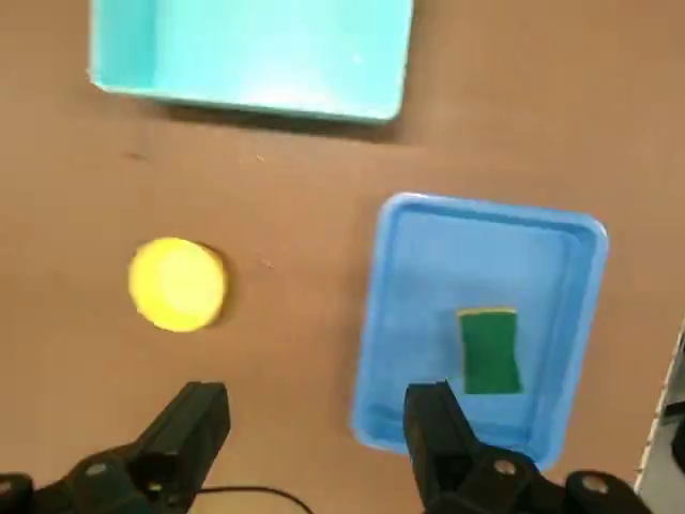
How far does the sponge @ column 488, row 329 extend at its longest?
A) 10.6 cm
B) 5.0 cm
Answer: A)
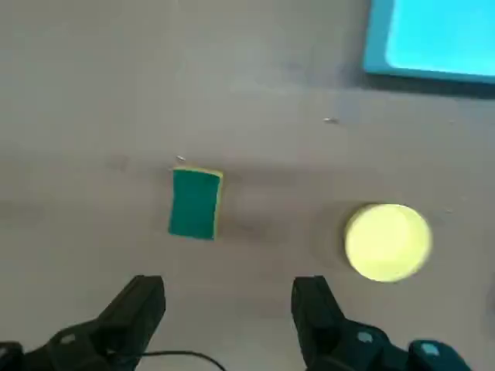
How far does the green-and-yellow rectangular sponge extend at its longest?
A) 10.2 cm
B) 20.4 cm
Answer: A)
